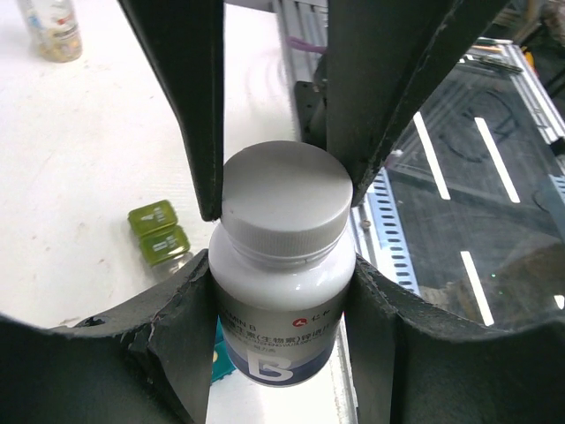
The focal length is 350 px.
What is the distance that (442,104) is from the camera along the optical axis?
0.595 meters

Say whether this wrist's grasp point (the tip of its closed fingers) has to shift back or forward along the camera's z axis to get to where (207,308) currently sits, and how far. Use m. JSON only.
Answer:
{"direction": "back", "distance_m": 0.034}

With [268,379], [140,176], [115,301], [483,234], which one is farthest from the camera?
[483,234]

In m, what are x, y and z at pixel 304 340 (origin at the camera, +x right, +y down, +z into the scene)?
(0.007, 0.042, 0.116)

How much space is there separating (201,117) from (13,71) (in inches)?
17.66

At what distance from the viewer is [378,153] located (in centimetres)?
9.3

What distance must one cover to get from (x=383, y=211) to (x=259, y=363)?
1.159ft

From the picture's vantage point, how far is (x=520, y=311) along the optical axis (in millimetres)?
436

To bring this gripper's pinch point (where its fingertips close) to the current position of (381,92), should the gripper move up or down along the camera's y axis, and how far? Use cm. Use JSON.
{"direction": "up", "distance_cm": 4.8}

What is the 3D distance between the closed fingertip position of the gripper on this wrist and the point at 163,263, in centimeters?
19.8

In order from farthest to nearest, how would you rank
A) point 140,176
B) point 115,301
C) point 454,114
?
point 454,114 → point 140,176 → point 115,301

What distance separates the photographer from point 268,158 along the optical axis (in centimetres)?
10.5

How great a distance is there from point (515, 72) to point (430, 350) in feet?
2.874

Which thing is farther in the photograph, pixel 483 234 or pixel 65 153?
pixel 483 234

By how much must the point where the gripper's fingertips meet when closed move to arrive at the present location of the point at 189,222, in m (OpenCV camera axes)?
(-0.098, -0.011, 0.213)

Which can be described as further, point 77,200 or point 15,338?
point 77,200

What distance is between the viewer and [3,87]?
0.372 meters

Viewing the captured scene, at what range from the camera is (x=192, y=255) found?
1.077ft

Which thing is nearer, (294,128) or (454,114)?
(294,128)

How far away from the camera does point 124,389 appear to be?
0.203 ft

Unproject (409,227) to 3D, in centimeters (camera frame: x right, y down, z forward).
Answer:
(16.3, 1.5, 44.7)

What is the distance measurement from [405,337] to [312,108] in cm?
46.1

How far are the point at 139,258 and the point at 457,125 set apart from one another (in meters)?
0.535

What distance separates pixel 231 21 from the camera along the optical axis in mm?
534

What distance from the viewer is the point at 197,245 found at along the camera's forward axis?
35.4cm

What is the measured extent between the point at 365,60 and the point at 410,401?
0.259ft

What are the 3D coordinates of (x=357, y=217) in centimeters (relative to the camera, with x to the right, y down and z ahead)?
(9.3, 0.3, 43.0)
